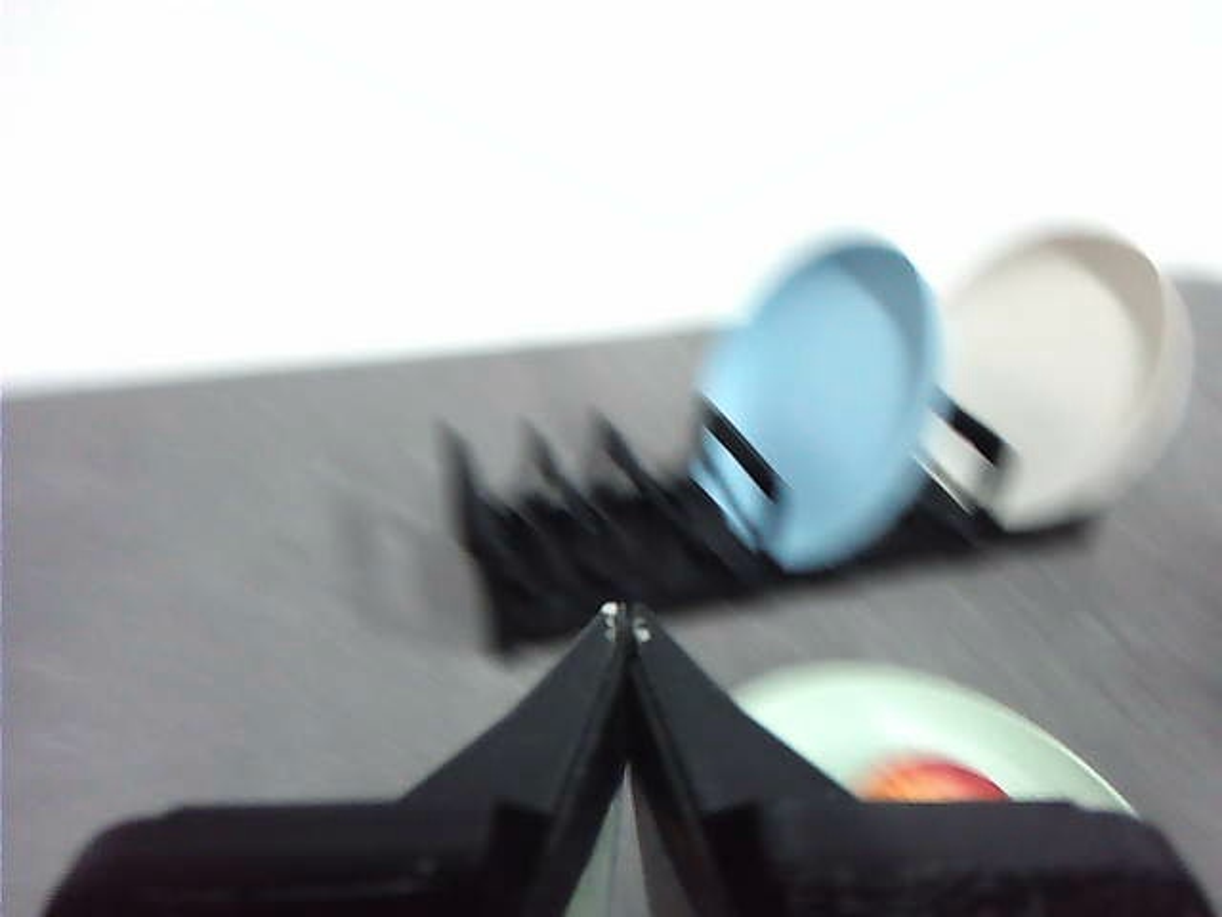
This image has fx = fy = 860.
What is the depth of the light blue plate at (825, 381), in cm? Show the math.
Physical size ≈ 18.1 cm
Opposite edges: (723, 510), (935, 309)
Size in pixels = √((935 - 723)² + (510 - 309)²) = 292 px
Depth = focal length · physical size / size in pixels = 860 · 18.1 / 292 = 53.3 cm
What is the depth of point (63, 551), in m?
0.54
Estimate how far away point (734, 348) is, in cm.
58.3
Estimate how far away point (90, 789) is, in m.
0.39
